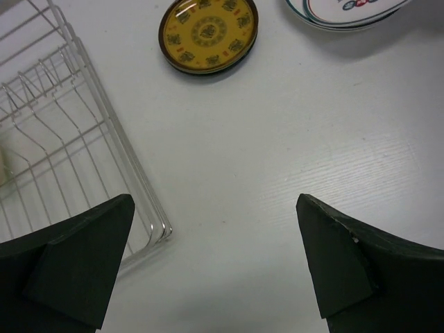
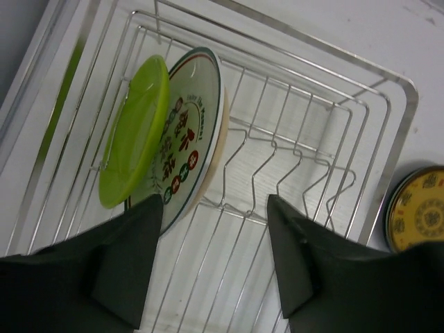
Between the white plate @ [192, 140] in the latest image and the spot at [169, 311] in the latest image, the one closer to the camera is the white plate @ [192, 140] in the latest image.
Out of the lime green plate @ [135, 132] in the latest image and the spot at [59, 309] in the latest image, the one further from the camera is the lime green plate @ [135, 132] in the latest image.
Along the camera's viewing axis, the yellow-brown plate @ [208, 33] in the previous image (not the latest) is 0.405 m out.
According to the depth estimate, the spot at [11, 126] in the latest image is 0.320 m from the camera.
